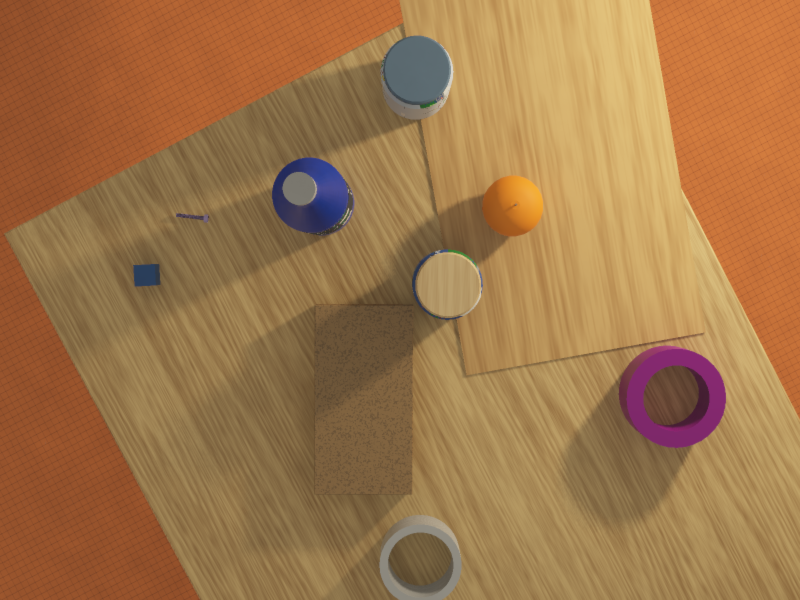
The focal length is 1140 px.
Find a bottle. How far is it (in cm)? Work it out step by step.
Location: (312, 197)
Endpoints: (313, 158), (313, 233)
Span in the image = 233 - 158 = 75 px
Real span ≈ 7.5 cm
Depth = focal length × real span / span in the image = 1140 × 7.5 / 75 = 114.0 cm
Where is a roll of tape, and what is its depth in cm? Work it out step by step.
Location: (704, 407)
Endpoints: (624, 372), (720, 420)
Span in the image = √((720 - 624)² + (420 - 372)²) = 107 px
Real span ≈ 12.1 cm
Depth = focal length × real span / span in the image = 1140 × 12.1 / 107 = 128.9 cm
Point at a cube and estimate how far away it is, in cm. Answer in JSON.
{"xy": [146, 275], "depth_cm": 132.1}
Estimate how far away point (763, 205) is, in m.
2.055
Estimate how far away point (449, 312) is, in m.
1.244
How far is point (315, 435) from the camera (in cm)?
131.9
